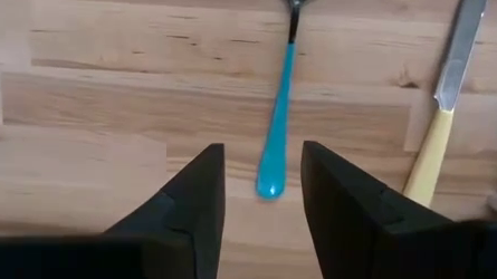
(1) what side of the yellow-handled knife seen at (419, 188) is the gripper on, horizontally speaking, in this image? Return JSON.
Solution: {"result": "left"}
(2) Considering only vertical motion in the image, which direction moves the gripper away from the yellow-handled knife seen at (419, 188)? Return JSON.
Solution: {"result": "up"}
